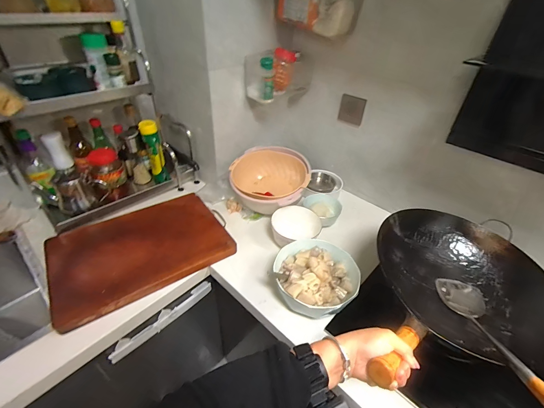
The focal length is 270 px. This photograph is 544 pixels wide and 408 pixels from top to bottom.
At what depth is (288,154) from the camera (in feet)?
3.192

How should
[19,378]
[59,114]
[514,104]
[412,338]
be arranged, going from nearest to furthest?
[412,338] < [19,378] < [514,104] < [59,114]

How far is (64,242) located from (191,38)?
790 mm

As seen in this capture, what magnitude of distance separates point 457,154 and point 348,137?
34.9 centimetres

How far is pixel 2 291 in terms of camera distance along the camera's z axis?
85.3cm

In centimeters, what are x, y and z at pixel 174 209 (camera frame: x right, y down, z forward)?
(-31.5, 1.7, 88.9)

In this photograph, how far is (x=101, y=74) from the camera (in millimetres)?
832

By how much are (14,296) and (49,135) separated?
52.8cm

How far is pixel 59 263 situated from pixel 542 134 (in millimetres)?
1228

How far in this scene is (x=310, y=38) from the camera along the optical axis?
3.262 ft

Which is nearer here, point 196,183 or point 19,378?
point 19,378

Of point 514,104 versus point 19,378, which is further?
point 514,104

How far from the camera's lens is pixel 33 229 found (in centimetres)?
91.1

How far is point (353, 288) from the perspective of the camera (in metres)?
0.667

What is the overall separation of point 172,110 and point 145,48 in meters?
0.226

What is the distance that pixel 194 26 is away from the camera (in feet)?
3.126

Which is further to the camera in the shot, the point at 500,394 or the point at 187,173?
the point at 187,173

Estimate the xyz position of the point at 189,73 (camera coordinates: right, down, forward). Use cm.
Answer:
(-32.8, -51.9, 108.7)

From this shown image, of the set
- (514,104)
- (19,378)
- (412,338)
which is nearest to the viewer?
(412,338)

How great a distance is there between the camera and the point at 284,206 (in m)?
0.844

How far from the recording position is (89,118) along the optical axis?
2.957 feet

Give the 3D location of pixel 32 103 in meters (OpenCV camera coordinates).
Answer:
(-0.577, -0.243, 0.661)

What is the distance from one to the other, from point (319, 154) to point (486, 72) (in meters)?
0.664
